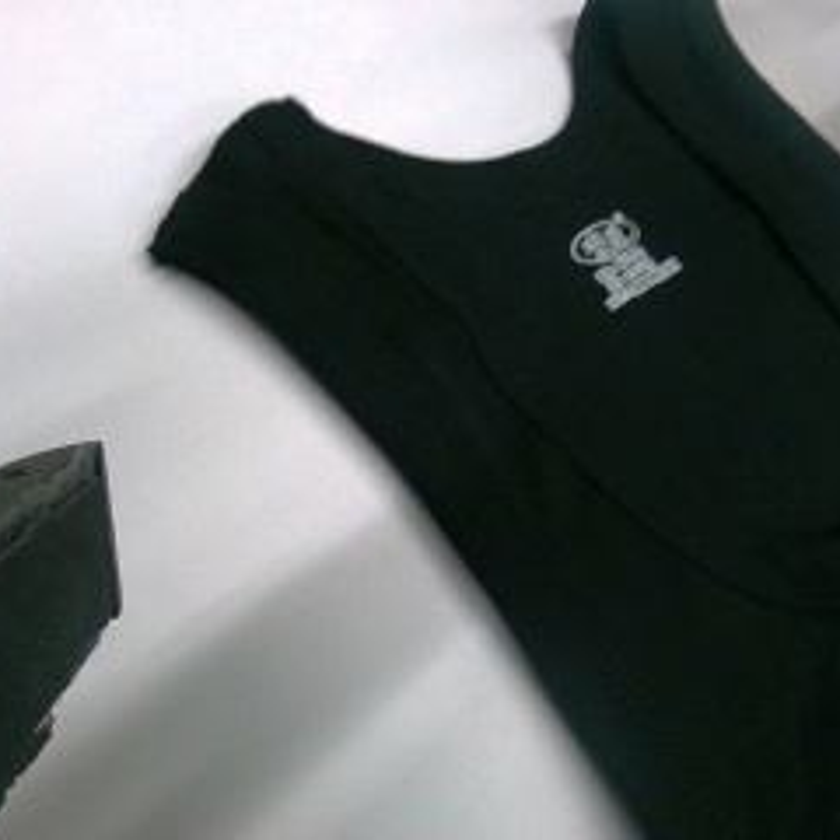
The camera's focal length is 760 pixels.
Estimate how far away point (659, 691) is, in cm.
15.1
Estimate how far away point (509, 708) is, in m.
0.143
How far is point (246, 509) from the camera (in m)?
0.144
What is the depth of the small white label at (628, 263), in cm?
20.8
